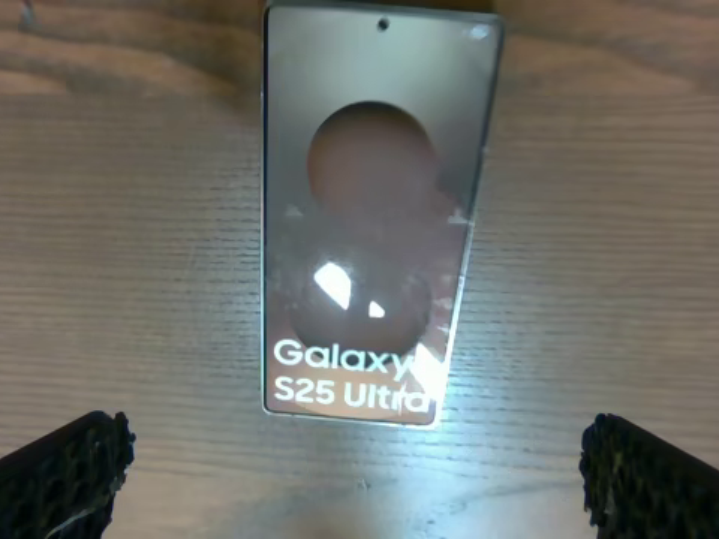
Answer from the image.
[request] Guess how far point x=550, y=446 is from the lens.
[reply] Looks like 23.6 cm.
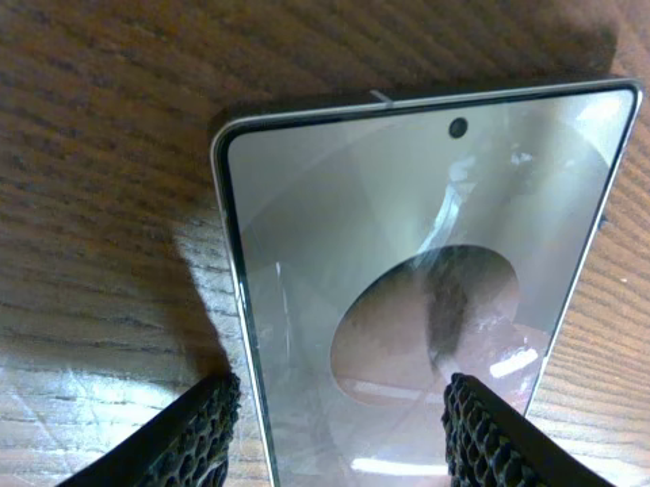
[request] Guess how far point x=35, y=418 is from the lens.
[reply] Looks like 8.5 cm.
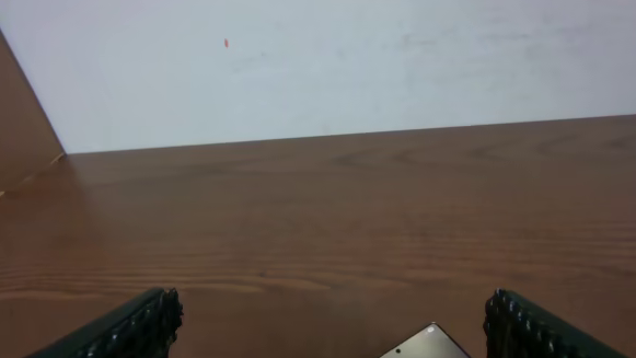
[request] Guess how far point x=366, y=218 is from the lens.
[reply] Looks like 40.3 cm.
